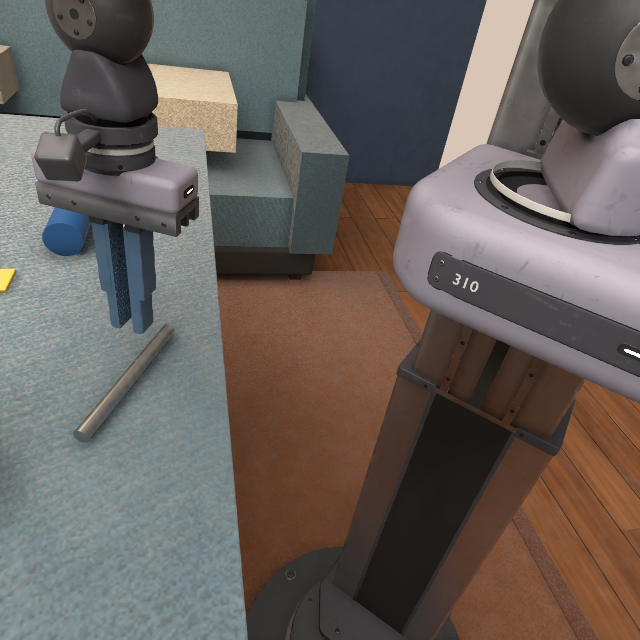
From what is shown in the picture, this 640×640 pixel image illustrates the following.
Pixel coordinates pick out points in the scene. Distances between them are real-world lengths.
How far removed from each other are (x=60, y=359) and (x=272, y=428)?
99.6cm

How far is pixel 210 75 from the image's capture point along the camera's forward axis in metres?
2.12

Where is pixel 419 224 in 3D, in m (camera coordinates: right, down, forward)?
(0.070, -0.067, 0.352)

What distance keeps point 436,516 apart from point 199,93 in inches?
67.21

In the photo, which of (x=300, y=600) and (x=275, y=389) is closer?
(x=300, y=600)

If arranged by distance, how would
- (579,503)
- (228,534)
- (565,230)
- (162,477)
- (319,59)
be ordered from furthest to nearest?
(319,59), (579,503), (162,477), (228,534), (565,230)

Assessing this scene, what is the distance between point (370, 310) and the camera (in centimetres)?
208.7

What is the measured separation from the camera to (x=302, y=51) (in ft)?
7.42

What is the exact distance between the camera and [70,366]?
559mm

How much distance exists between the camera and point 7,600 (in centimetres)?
36.5

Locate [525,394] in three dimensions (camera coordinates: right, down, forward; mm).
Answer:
(241, 87, 585)

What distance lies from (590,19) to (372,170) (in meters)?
3.08

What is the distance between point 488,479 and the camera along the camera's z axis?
2.202 ft

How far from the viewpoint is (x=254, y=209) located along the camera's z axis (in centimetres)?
194.9

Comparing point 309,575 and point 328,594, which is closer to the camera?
point 328,594

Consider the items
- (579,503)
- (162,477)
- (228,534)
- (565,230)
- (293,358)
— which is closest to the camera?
(565,230)

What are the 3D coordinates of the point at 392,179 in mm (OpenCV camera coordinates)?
(483, -935, 3319)

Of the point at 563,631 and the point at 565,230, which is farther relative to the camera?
the point at 563,631

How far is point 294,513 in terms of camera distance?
4.244 ft

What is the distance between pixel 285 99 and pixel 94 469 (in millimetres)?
2209

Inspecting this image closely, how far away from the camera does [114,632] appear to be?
0.36m

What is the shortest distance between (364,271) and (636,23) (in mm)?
2074

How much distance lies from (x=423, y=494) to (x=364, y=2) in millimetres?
2727
